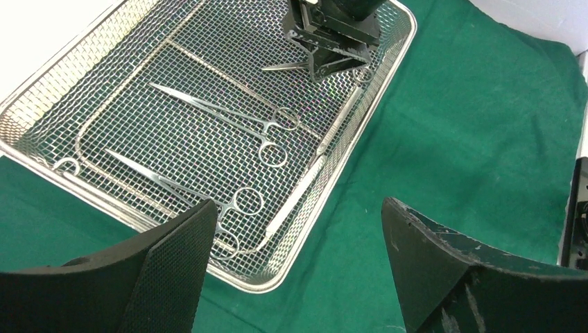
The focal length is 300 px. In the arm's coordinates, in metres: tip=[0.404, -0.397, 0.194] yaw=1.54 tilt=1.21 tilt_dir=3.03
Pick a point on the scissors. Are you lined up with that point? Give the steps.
Scissors: at (193, 100)
Spot straight below the gripper: (265, 237)
Offset right in the picture ≈ -0.083 m
Offset up in the picture ≈ 0.137 m
Picture right, in the arm's axes = (cos(yaw), sin(yaw)) = (cos(1.54), sin(1.54)) = (0.031, 1.000)
Picture up, in the arm's axes = (-sin(yaw), cos(yaw)) = (-1.000, 0.031)
Move = offset right × picture right + offset up × picture up = -0.083 × (0.031, 1.000) + 0.137 × (-1.000, 0.031) = (-0.140, -0.079) m
New position = tip + move = (0.404, -0.397) + (-0.140, -0.079) = (0.264, -0.476) m
Distance to move = √((-0.140)² + (-0.079)²) = 0.161 m
Lined up (within 0.02 m)? 0.161 ≥ 0.02, so no
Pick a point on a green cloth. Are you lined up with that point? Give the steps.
Green cloth: at (464, 150)
Spot straight below the gripper: (265, 237)
Offset right in the picture ≈ 0.259 m
Offset up in the picture ≈ 0.118 m
Picture right, in the arm's axes = (cos(yaw), sin(yaw)) = (cos(1.54), sin(1.54)) = (0.031, 1.000)
Picture up, in the arm's axes = (-sin(yaw), cos(yaw)) = (-1.000, 0.031)
Move = offset right × picture right + offset up × picture up = 0.259 × (0.031, 1.000) + 0.118 × (-1.000, 0.031) = (-0.110, 0.263) m
New position = tip + move = (0.404, -0.397) + (-0.110, 0.263) = (0.294, -0.134) m
Distance to move = √((-0.110)² + 0.263²) = 0.285 m
Lined up (within 0.02 m)? 0.285 ≥ 0.02, so no
